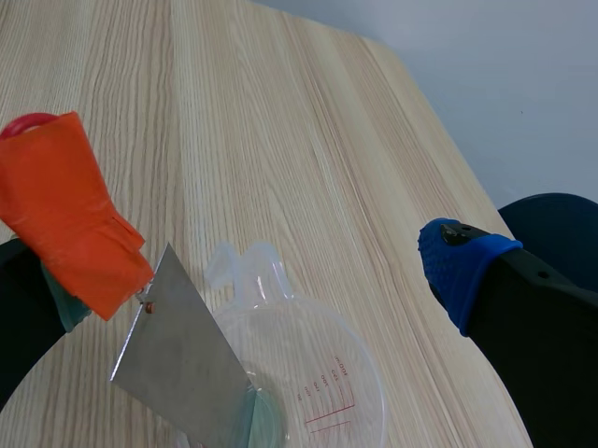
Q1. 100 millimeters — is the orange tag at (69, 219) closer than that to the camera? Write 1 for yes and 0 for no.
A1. 1

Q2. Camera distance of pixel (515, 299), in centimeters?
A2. 7.8 centimeters from the camera.

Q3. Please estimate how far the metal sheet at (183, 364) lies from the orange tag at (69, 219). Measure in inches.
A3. roughly 2.9 inches

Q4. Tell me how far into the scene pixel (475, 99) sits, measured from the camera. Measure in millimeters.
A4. That's 662 millimeters.

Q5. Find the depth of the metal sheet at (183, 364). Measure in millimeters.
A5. Roughly 124 millimeters.

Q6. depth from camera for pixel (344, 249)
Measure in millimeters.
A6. Depth: 330 millimeters.

